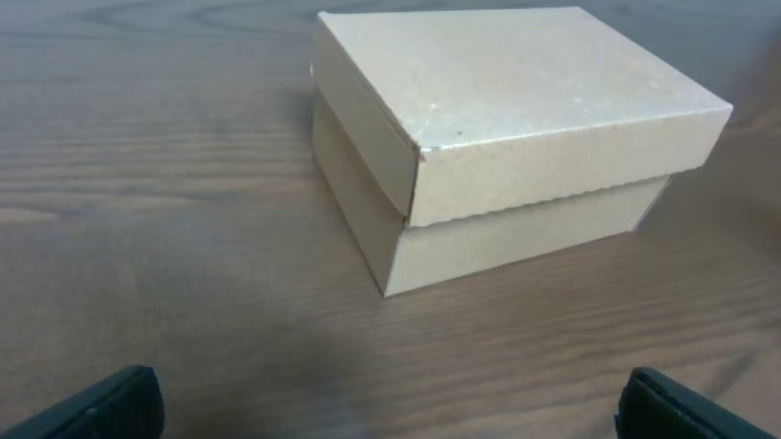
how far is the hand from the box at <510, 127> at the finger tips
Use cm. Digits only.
15.5
